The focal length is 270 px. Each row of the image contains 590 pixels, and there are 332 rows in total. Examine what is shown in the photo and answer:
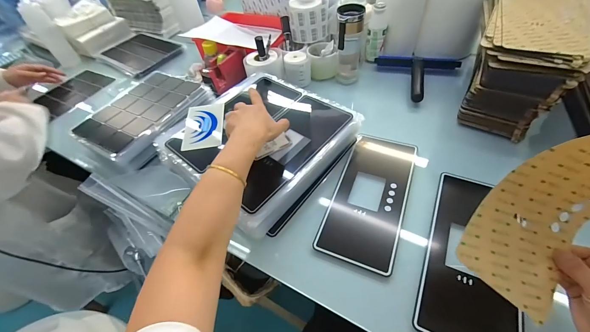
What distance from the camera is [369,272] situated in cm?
42.4

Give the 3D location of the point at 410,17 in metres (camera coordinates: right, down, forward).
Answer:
(0.314, -0.403, 0.728)

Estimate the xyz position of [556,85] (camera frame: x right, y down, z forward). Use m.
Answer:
(0.438, -0.135, 0.450)

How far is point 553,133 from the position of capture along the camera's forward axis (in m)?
0.654

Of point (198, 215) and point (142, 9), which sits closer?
point (198, 215)

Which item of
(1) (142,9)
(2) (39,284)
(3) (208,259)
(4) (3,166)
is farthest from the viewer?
(1) (142,9)

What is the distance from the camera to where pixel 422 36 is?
76.1 cm

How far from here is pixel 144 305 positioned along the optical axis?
0.238 meters

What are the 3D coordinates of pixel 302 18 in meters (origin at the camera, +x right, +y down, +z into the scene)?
(0.020, -0.388, 0.705)

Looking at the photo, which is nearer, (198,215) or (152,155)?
(198,215)

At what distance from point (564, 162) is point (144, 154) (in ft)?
2.243

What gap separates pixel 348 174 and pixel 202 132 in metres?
0.312

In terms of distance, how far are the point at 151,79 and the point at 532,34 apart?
852 millimetres

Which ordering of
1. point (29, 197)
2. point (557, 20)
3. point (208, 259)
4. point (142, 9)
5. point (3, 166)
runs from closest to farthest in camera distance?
point (208, 259)
point (557, 20)
point (3, 166)
point (29, 197)
point (142, 9)

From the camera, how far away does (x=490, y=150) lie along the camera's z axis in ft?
2.111

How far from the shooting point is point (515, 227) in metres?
0.331

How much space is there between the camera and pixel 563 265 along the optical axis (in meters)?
0.326

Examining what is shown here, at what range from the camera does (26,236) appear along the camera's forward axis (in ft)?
2.350

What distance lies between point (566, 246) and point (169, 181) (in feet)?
2.181

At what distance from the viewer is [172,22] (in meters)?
1.020

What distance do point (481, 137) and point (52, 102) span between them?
1.228 metres

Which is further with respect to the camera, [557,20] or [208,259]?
[557,20]

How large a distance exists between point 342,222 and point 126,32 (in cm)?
111.8
